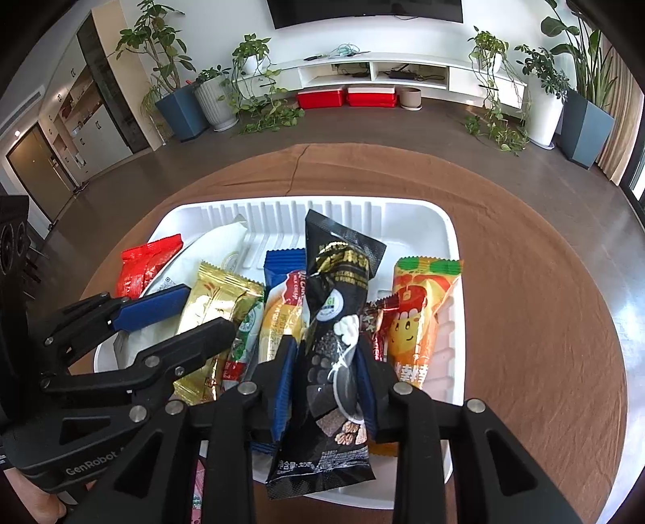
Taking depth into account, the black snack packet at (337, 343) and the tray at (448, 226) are 12cm apart.
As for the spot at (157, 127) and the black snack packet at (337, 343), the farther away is the spot at (157, 127).
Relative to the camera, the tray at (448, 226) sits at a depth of 15cm.
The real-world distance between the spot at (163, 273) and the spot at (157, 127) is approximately 287cm.
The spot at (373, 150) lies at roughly 27cm from the camera.
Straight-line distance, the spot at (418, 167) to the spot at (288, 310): 22cm.
